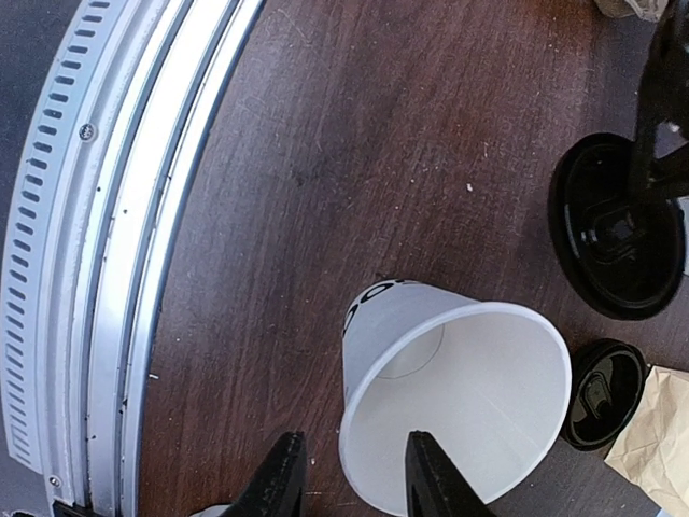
The white paper cup lies ahead of the gripper tips, along the gripper axis, by 4.1 inches.
The approach-axis offset between the TCP and the black lid seen at (608, 368) is 4.5 inches.
To center on the black lid seen at (608, 368), the arm must translate right.
